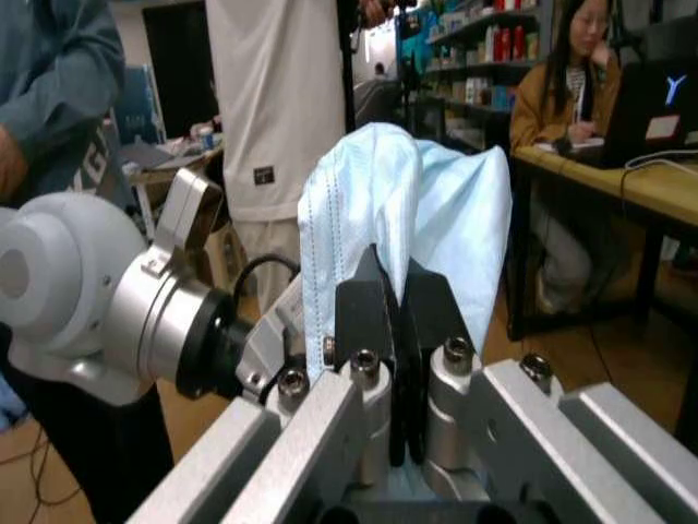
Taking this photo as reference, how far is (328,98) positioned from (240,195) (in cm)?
26.1

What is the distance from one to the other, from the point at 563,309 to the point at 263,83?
64.46 inches

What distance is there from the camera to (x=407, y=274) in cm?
12.5

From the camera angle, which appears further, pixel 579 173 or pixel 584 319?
pixel 584 319

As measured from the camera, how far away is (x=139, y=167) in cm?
188.5

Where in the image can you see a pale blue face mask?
(405,219)

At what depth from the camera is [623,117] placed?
3.487 feet

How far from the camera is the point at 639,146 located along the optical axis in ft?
3.61

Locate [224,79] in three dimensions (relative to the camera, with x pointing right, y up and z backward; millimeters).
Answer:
(-263, 303, -764)

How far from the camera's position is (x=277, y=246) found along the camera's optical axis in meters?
0.82

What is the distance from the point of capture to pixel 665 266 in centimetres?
200.8

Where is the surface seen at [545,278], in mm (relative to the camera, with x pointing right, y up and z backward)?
(952, -52, -1637)

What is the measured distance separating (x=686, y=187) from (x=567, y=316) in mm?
902

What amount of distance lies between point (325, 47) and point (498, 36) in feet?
6.81

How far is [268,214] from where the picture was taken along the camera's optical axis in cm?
79.2

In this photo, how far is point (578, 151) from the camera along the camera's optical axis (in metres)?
1.26

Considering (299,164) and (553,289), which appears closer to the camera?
(299,164)

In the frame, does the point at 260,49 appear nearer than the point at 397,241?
No
